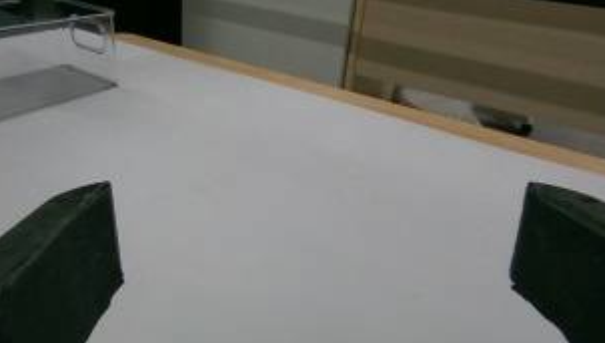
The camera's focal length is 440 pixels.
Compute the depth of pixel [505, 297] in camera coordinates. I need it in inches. Somewhere near 9.1 inches.
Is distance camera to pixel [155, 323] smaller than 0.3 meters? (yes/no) Yes
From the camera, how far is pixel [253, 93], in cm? Approximately 45.7 centimeters.
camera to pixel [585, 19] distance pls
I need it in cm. Around 119.0 centimeters.
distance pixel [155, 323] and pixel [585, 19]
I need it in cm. ~136.9 centimeters
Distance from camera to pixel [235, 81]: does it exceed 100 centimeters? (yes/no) No
